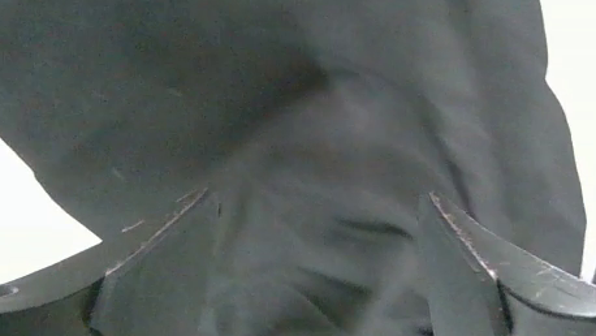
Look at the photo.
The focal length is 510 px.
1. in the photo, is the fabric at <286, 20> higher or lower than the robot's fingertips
Higher.
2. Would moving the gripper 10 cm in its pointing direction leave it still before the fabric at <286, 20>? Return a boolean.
False
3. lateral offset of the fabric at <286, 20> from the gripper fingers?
Left: 0.013 m.
